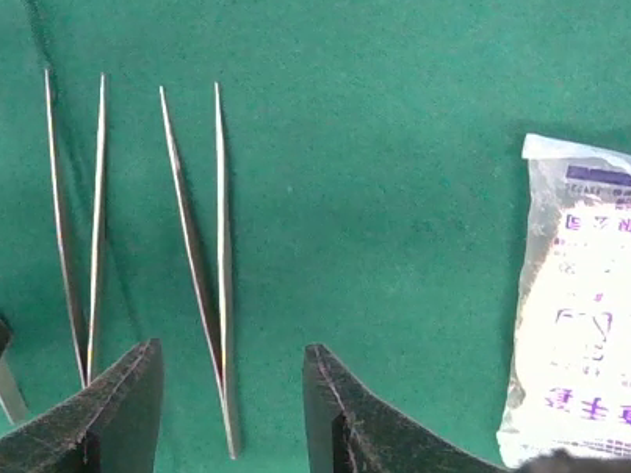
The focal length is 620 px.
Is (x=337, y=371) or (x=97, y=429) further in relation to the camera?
(x=337, y=371)

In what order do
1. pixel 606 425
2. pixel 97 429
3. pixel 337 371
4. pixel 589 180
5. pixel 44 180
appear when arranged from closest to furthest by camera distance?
pixel 97 429 → pixel 337 371 → pixel 589 180 → pixel 606 425 → pixel 44 180

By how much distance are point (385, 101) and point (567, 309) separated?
0.076 meters

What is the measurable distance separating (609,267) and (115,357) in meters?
0.164

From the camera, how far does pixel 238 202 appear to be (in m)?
0.190

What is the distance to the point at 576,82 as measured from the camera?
0.532 ft

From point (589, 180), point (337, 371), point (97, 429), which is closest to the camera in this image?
point (97, 429)

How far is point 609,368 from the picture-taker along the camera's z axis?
0.563ft

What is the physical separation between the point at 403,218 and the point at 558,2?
6.6 cm

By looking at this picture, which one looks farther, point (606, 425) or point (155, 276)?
point (155, 276)

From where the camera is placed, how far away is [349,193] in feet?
0.599

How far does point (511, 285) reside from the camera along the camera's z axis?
0.184 meters

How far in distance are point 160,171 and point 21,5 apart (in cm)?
6.4

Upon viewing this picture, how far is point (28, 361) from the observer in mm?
229

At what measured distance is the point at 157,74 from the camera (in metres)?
0.181

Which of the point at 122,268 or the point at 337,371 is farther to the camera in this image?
the point at 122,268

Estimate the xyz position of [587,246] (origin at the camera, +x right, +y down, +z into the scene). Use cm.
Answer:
(7.0, 0.3, 16.5)

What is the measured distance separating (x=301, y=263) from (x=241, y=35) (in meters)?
0.069

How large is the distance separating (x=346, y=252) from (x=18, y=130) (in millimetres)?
114

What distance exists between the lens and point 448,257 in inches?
7.24

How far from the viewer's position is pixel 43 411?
236mm

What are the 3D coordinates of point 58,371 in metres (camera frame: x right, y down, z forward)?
(-0.100, 0.053, 0.227)

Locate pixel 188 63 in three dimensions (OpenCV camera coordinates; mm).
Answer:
(-37, -50, 178)
